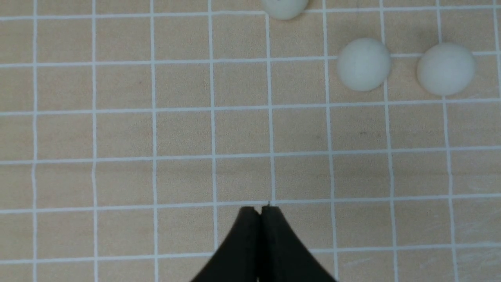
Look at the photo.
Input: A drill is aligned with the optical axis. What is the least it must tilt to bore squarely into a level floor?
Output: Approximately 4 deg.
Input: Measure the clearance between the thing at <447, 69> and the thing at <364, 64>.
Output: Approximately 3 cm.
